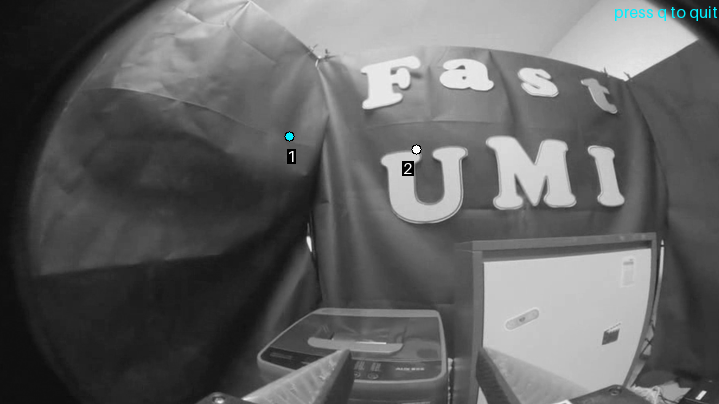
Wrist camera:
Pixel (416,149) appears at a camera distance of 0.436 m.
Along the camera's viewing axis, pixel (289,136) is 0.455 m out.
